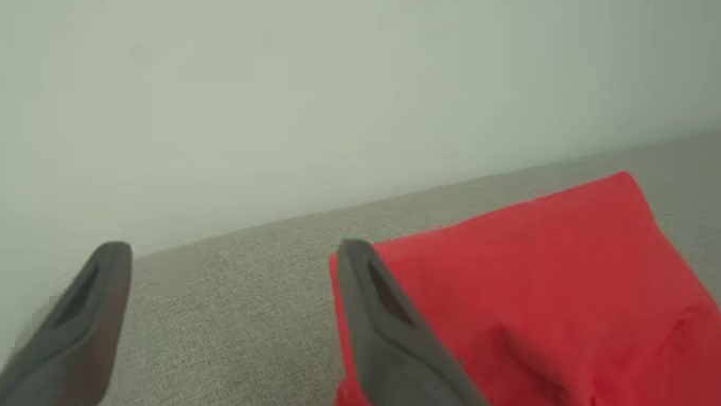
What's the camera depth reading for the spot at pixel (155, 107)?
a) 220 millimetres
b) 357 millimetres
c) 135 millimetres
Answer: b
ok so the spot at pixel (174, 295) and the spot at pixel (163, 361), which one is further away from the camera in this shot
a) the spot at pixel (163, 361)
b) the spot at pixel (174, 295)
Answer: b
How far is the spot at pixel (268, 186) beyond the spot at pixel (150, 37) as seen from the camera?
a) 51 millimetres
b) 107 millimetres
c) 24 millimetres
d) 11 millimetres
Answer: b
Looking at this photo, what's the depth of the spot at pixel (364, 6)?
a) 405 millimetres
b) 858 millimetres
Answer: a
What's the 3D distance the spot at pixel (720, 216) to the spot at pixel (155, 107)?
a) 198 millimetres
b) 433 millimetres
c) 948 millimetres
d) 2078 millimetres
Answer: b
